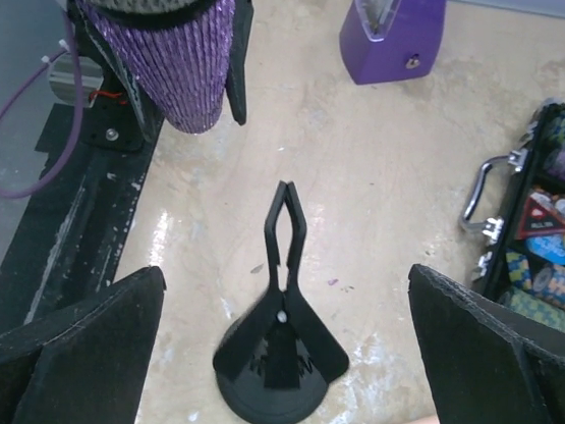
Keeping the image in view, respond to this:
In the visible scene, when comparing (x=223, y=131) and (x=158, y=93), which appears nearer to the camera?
(x=158, y=93)

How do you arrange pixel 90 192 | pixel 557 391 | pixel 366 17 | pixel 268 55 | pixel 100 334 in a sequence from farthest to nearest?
pixel 268 55, pixel 366 17, pixel 90 192, pixel 100 334, pixel 557 391

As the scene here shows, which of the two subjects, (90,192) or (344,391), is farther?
(90,192)

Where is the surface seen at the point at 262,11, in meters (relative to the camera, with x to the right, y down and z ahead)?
(-0.028, -0.272, 0.606)

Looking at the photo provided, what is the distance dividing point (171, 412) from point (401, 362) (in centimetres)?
22.1

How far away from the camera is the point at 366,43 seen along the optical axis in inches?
20.27

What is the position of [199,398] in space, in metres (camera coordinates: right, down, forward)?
(-0.077, 0.172, 0.404)

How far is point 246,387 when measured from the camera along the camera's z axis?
39.7cm

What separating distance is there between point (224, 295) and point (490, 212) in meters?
0.307

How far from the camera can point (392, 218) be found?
0.486 m

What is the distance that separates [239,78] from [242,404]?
0.297 m

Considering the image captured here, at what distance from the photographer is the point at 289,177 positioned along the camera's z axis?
50.2 cm

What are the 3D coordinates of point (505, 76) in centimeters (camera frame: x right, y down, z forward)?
(29.2, -17.7, 57.6)

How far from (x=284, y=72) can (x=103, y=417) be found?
51.5 centimetres

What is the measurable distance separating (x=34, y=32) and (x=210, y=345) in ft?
1.498

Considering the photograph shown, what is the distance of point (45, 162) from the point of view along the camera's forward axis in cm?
49.0

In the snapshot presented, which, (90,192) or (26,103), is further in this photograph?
(26,103)

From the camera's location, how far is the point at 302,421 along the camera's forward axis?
0.399m

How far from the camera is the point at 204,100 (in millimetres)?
188

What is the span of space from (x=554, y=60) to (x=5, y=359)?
0.703m

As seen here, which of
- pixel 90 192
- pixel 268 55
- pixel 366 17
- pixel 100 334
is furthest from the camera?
pixel 268 55

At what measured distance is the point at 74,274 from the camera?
44.2 centimetres

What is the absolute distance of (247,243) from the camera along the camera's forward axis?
46.8 centimetres
